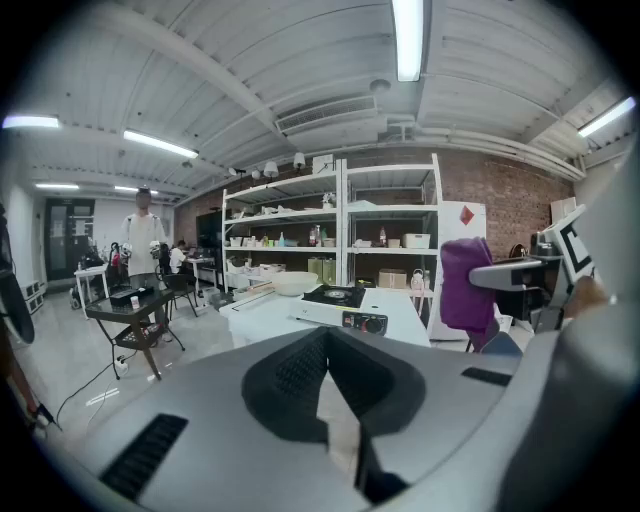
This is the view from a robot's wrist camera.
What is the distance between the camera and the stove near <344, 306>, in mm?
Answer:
486 mm
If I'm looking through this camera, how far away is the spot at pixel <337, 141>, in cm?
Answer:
191.6 cm
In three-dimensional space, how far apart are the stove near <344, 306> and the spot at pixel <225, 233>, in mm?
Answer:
2556 mm
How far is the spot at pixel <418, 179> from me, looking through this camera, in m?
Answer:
1.555 m
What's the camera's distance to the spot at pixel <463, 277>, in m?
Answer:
0.166 m
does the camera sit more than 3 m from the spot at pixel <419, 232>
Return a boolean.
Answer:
False
